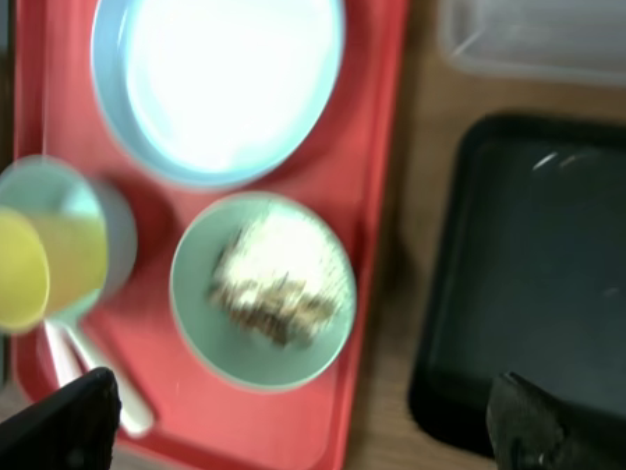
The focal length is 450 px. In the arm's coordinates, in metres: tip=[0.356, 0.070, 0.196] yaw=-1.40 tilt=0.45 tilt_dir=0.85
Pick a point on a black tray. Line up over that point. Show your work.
Black tray: at (593, 290)
Going straight down, the gripper lands at: (396, 254)
Gap right in the image ≈ 0.110 m
Gap up in the image ≈ -0.014 m
Image right, in the arm's axes = (cos(yaw), sin(yaw)) = (cos(-1.40), sin(-1.40)) = (0.170, -0.985)
Image up, in the arm's axes = (-sin(yaw), cos(yaw)) = (0.985, 0.170)
Move = gap right * image right + gap up * image up = 0.110 * (0.170, -0.985) + (-0.014) * (0.985, 0.170) = (0.005, -0.111) m
Target = tip + move = (0.356, 0.070) + (0.005, -0.111) = (0.361, -0.041) m
Distance to move = sqrt(0.005^2 + (-0.111)^2) = 0.111 m
Already lined up (within 0.02 m)? 0.111 >= 0.02, so no
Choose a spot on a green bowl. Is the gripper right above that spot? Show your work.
Green bowl: at (265, 367)
Going straight down, the gripper lands at: (396, 254)
Gap right in the image ≈ -0.082 m
Gap up in the image ≈ -0.077 m
Image right, in the arm's axes = (cos(yaw), sin(yaw)) = (cos(-1.40), sin(-1.40)) = (0.170, -0.985)
Image up, in the arm's axes = (-sin(yaw), cos(yaw)) = (0.985, 0.170)
Move = gap right * image right + gap up * image up = -0.082 * (0.170, -0.985) + (-0.077) * (0.985, 0.170) = (-0.090, 0.068) m
Target = tip + move = (0.356, 0.070) + (-0.090, 0.068) = (0.266, 0.138) m
Distance to move = sqrt((-0.090)^2 + 0.068^2) = 0.113 m
Lined up (within 0.02 m)? 0.113 >= 0.02, so no
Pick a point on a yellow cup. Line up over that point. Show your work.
Yellow cup: at (7, 262)
Going straight down, the gripper lands at: (396, 254)
Gap right in the image ≈ -0.251 m
Gap up in the image ≈ -0.007 m
Image right, in the arm's axes = (cos(yaw), sin(yaw)) = (cos(-1.40), sin(-1.40)) = (0.170, -0.985)
Image up, in the arm's axes = (-sin(yaw), cos(yaw)) = (0.985, 0.170)
Move = gap right * image right + gap up * image up = -0.251 * (0.170, -0.985) + (-0.007) * (0.985, 0.170) = (-0.050, 0.246) m
Target = tip + move = (0.356, 0.070) + (-0.050, 0.246) = (0.306, 0.316) m
Distance to move = sqrt((-0.050)^2 + 0.246^2) = 0.251 m
Already lined up (within 0.02 m)? 0.251 >= 0.02, so no
